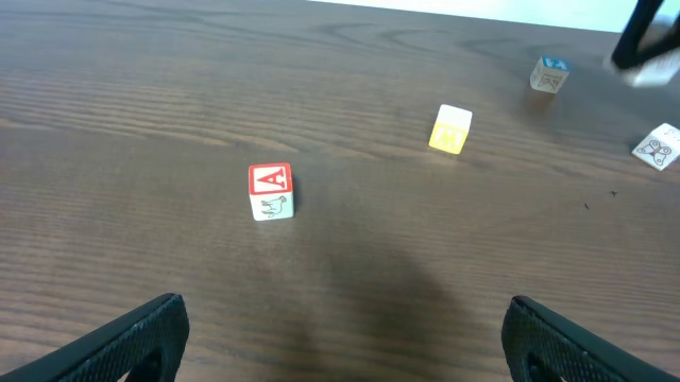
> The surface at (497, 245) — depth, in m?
Roughly 0.262 meters.
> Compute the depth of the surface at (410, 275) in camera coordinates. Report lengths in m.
The camera is 0.241 meters from the surface at (410, 275).
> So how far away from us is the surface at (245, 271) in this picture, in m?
Maybe 0.233 meters.
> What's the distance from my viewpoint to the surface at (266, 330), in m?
Somewhere near 0.208 meters.
